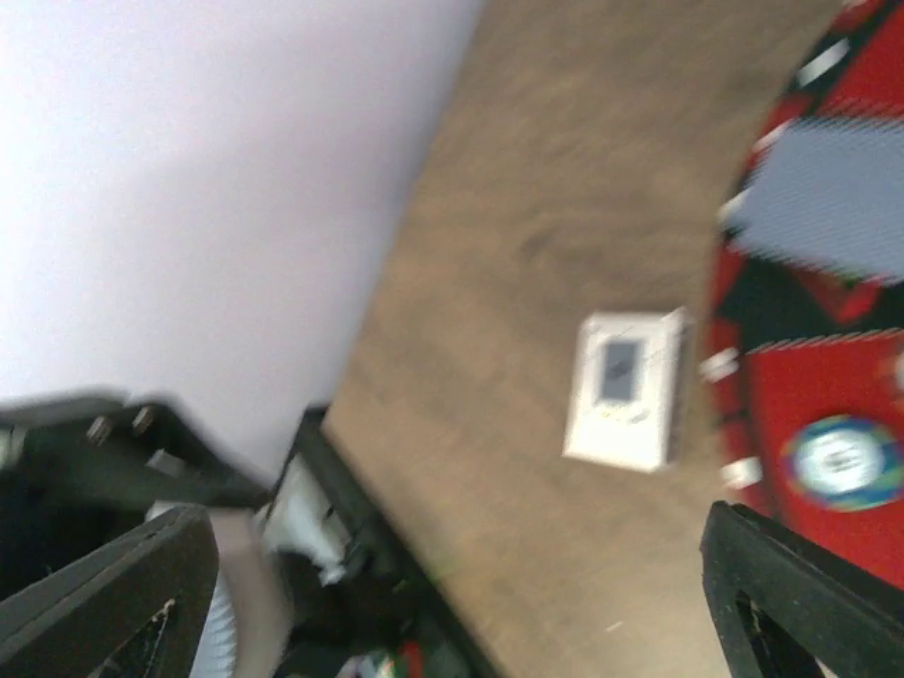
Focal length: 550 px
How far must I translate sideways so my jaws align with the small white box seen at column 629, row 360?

Right: 10.5 cm

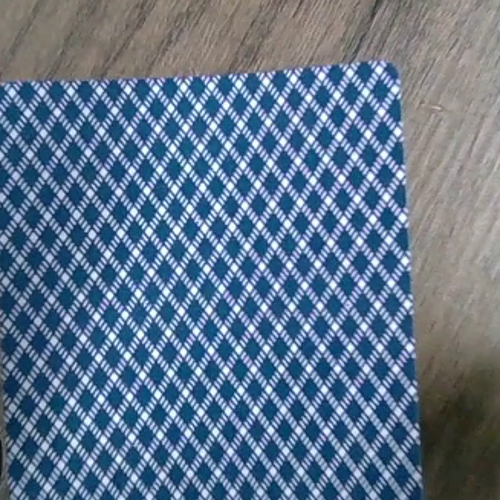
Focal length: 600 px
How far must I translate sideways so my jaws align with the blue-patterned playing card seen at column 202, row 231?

Left: 1.2 cm

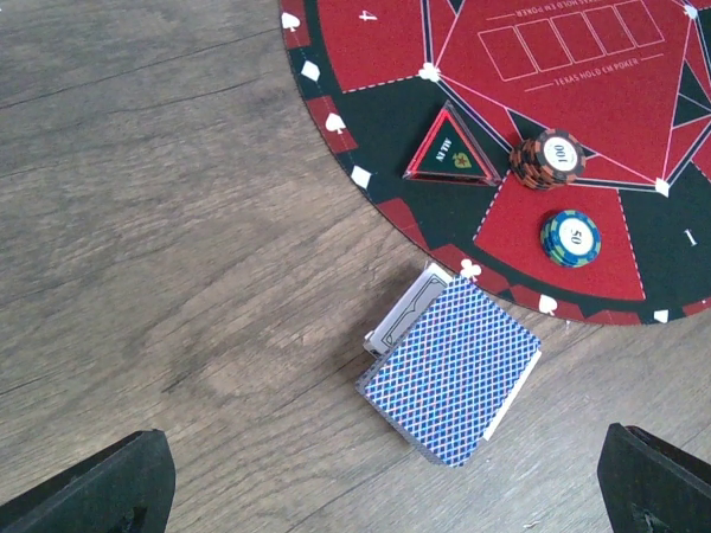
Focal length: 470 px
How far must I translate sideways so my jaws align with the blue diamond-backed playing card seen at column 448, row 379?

Right: 3.3 cm

